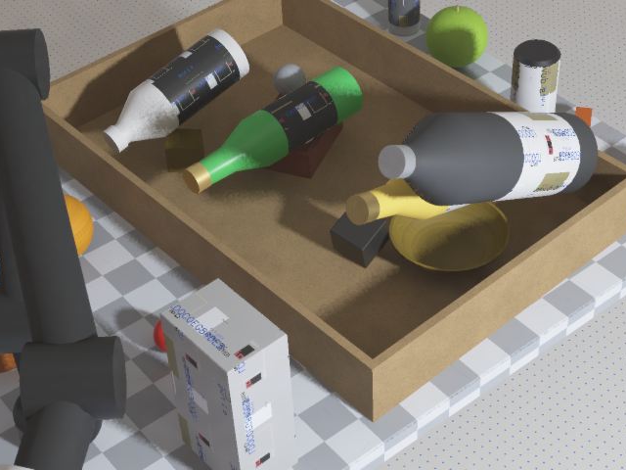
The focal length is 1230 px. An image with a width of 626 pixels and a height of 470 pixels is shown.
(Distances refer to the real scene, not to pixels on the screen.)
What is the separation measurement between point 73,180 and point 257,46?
0.340m

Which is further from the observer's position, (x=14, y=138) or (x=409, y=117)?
(x=409, y=117)

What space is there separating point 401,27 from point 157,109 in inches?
15.96

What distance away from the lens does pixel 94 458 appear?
114.8cm

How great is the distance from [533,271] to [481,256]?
3.56 inches

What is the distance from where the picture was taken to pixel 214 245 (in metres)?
1.249

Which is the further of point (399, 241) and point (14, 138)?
point (399, 241)

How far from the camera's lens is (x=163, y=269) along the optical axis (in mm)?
1335

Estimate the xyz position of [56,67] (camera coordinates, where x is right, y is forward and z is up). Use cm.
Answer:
(-58.1, 279.9, 38.0)

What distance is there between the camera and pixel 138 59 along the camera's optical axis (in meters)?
1.542

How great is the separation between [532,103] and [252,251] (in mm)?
363

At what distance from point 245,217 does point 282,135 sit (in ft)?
0.335

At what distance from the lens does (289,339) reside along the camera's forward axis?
1.218 metres

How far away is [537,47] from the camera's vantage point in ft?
4.544

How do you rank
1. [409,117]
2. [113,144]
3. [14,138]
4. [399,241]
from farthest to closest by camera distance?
1. [409,117]
2. [113,144]
3. [399,241]
4. [14,138]

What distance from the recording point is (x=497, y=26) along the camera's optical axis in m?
2.847

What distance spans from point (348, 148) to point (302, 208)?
12.0cm

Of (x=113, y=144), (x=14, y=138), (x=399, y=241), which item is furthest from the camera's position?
(x=113, y=144)

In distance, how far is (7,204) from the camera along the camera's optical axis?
3.133ft

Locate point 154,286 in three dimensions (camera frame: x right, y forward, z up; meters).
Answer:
(-0.170, 1.316, -0.055)

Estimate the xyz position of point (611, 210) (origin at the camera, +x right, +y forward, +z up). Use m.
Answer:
(0.316, 1.291, 0.026)

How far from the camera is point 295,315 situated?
1.181 m

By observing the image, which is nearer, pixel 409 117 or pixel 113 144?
pixel 113 144
